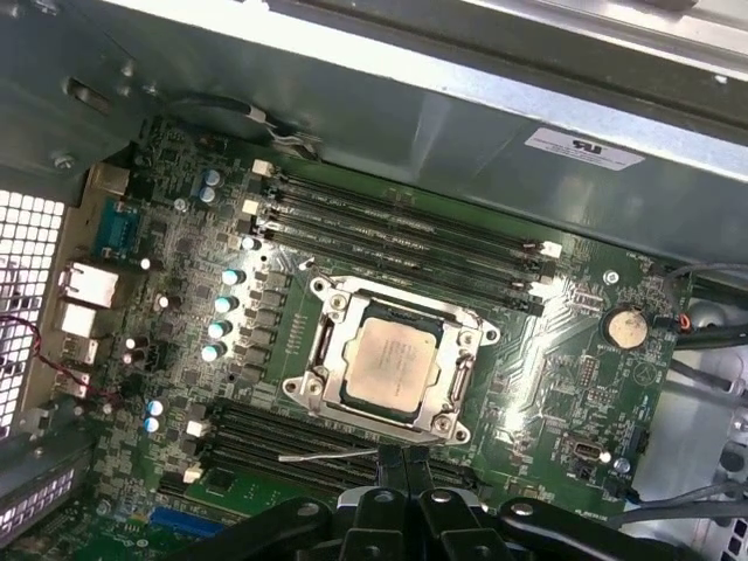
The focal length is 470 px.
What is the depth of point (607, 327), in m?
0.239
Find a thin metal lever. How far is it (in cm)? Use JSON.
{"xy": [329, 456], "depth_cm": 24.4}
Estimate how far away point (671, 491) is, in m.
0.259
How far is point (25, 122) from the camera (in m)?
0.150
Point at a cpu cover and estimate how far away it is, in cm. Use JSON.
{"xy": [458, 372], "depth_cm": 23.9}
